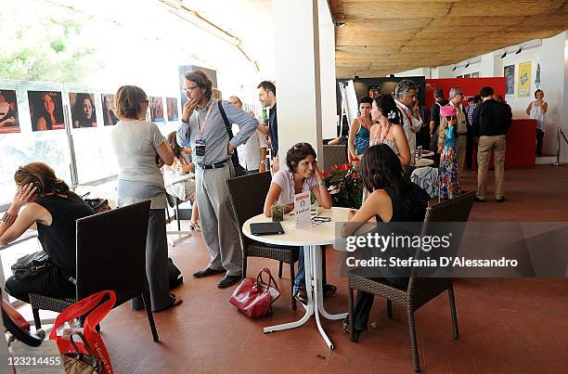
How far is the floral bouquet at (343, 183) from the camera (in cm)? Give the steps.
Edge pixels: (345, 163), (345, 207)
Real span ≈ 33.4 cm
Apparent span = 207 − 163 = 44 px
Focal length ≈ 450 px
Distance = focal length × real span ÷ apparent span = 450 × 33.4 ÷ 44 = 341.6 cm
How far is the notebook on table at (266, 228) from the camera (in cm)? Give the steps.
Edge pixels: (249, 229), (282, 227)
Real span ≈ 19.1 cm
Apparent span = √((282 − 249)² + (229 − 227)²) = 33 px
Distance = focal length × real span ÷ apparent span = 450 × 19.1 ÷ 33 = 260.5 cm
